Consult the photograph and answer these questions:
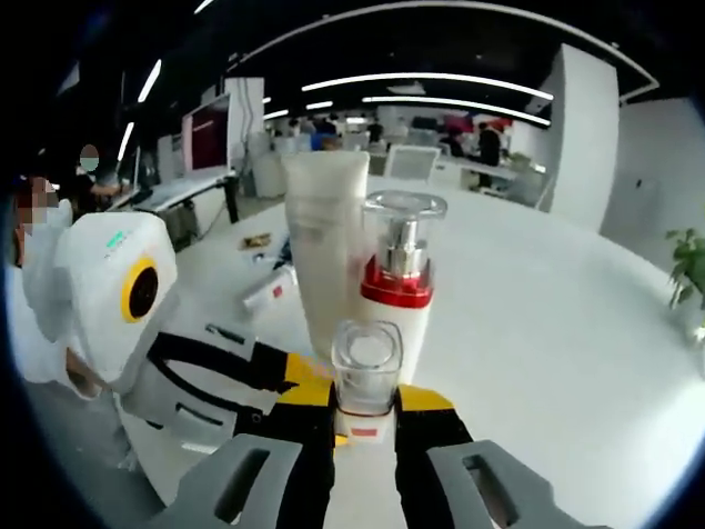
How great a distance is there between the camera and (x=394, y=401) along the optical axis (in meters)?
0.093

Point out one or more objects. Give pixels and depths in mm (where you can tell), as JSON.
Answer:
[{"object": "small clear-capped bottle", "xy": [365, 378]}, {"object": "white tube", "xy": [322, 250], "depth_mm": 133}, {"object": "white tabletop", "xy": [575, 331]}, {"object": "person", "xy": [37, 237]}, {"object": "pump bottle", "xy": [395, 285], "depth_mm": 112}]

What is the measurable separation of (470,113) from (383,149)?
1901 mm

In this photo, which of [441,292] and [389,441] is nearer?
[389,441]

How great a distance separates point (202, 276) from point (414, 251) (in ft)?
1.288

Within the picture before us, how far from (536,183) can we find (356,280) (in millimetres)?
2126

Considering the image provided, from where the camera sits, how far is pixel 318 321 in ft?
0.543

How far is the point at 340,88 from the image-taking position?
3.361 metres

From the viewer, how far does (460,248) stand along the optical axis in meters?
0.421

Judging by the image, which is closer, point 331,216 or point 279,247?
point 331,216

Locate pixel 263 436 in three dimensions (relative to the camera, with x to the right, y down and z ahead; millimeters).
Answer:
(-29, 52, 55)

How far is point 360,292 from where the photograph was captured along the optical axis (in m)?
0.125

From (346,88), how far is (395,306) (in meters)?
4.519

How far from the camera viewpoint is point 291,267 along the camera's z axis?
0.325 m

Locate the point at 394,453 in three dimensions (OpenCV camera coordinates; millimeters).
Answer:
(30, 144, 134)

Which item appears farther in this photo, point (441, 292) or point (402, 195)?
point (441, 292)

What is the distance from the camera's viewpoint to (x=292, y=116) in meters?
3.808

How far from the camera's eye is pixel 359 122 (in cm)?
357.9
